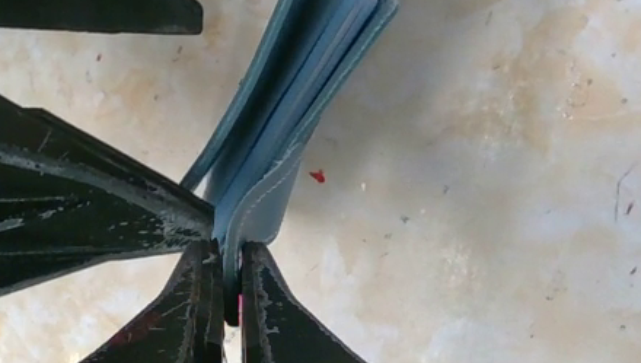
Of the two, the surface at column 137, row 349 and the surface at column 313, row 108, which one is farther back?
The surface at column 313, row 108.
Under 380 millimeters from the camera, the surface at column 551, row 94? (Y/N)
Y.
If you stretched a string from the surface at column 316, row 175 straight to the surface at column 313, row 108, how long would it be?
76 millimeters.
